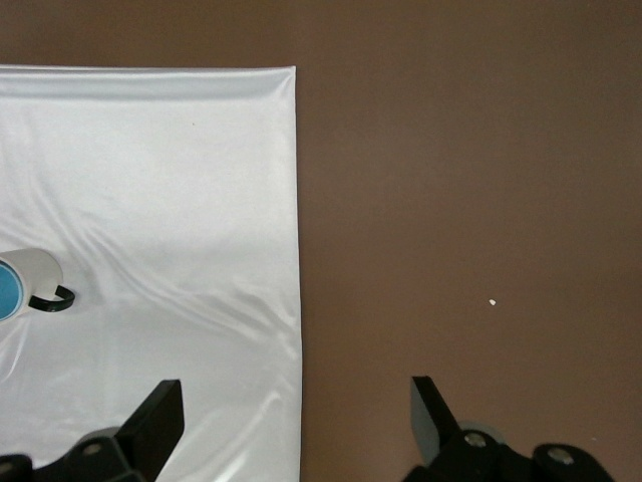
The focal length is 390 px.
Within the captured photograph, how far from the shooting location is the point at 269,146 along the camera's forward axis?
0.569 metres

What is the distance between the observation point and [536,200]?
59.1cm

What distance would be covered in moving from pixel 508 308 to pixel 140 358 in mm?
579

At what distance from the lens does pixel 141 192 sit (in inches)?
22.49

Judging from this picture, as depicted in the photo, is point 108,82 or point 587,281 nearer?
point 108,82

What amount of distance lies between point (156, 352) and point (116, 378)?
0.076 metres

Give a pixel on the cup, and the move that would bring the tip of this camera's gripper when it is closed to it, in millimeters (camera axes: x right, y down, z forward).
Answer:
(8,291), offset (-384, 2, 318)

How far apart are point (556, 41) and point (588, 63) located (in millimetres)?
59

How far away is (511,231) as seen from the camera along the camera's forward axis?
1.952 feet

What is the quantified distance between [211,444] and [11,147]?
0.538 metres

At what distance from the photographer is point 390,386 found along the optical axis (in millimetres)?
616

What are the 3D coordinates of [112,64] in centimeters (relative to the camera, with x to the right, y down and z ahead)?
(-30.2, -25.5, 55.2)

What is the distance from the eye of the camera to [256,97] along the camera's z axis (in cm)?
56.1

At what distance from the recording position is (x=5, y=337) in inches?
23.00

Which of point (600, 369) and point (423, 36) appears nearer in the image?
point (423, 36)

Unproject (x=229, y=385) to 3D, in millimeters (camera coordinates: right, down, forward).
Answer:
(-148, 223, 606)

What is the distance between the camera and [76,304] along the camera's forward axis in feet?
1.918

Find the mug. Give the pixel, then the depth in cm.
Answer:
(35, 272), 51.6 cm
